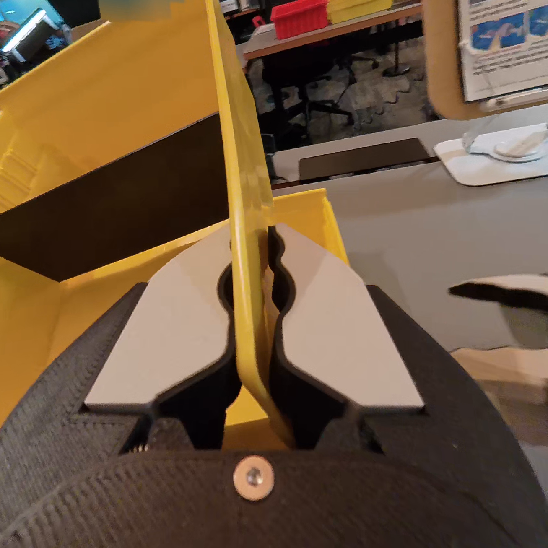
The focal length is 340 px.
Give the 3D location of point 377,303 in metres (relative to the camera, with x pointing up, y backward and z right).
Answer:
(-0.007, -0.089, 0.027)

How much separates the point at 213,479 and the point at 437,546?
0.031m

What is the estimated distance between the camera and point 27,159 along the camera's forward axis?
27.4cm

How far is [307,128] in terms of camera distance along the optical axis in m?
2.433

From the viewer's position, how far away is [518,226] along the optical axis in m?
0.477

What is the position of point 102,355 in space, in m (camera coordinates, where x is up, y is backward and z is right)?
(-0.017, -0.073, -0.038)

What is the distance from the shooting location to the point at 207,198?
8.67 inches

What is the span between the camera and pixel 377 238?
0.520 m

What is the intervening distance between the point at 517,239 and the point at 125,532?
54.3 cm

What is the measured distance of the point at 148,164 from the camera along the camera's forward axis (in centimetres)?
19.2

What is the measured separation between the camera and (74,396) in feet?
0.217

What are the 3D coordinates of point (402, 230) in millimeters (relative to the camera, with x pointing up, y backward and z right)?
(70, -521, 195)

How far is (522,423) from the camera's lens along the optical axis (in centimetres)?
20.3

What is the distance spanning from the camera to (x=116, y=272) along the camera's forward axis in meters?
0.260
